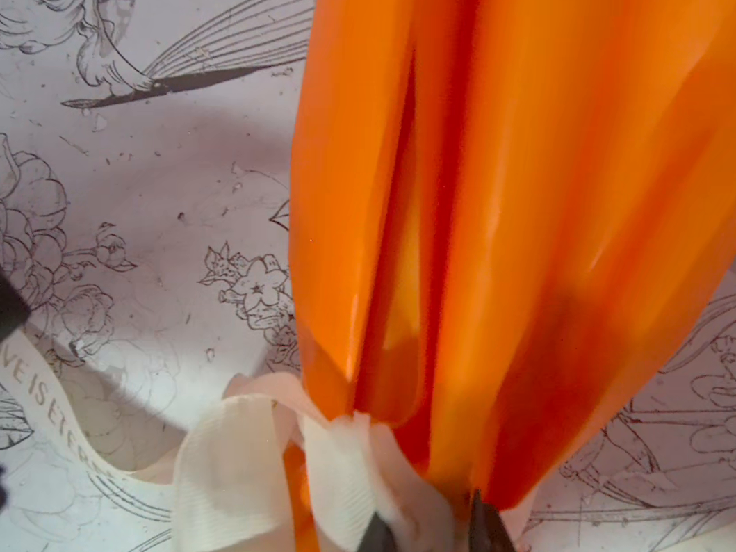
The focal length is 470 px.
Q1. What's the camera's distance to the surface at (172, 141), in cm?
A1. 21.2 centimetres

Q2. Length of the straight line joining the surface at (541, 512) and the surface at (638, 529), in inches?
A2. 1.2 inches

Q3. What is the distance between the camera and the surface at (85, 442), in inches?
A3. 8.2 inches

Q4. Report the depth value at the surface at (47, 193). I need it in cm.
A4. 22.9 centimetres

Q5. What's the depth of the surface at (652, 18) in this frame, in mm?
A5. 77 millimetres

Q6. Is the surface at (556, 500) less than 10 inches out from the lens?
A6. yes

